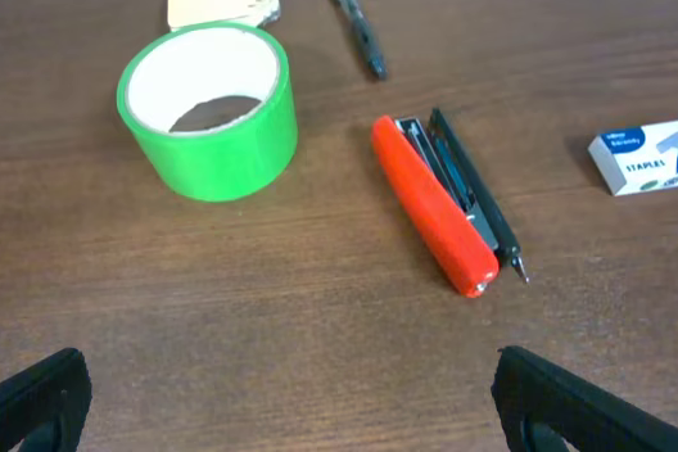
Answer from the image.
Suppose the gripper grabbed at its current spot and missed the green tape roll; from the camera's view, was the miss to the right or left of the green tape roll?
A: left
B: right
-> B
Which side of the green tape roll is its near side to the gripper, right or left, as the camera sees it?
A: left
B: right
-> B
